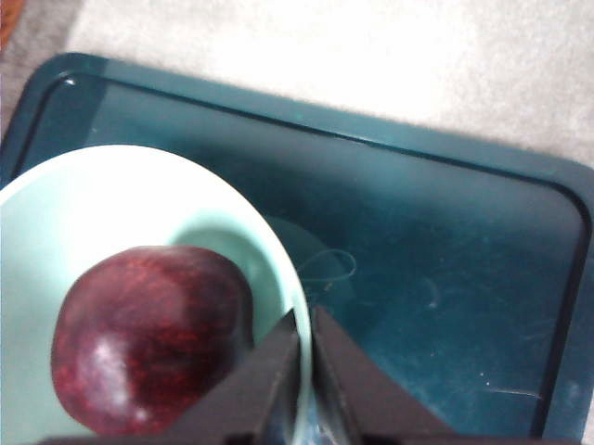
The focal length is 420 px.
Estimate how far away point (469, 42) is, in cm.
17.6
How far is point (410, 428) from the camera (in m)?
0.07
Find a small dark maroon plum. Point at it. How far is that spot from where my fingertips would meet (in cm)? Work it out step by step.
Where the fingertips would meet: pixel (307, 321), depth ≈ 12.3 cm
Small dark maroon plum: pixel (153, 326), depth ≈ 11.5 cm
Forward = object depth − fingertip depth = 11.5 − 12.3 = -0.8 cm
Right of the fingertips ≈ -4.2 cm
Down from the fingertips ≈ -0.1 cm
Total distance = √(forward² + right² + down²) = √((-0.8)² + (-4.2)² + (-0.1)²) = 4.3 cm
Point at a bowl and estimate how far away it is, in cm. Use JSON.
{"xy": [91, 203], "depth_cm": 14.7}
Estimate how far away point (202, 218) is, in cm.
15.0
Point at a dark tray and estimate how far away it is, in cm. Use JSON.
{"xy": [442, 245], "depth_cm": 16.2}
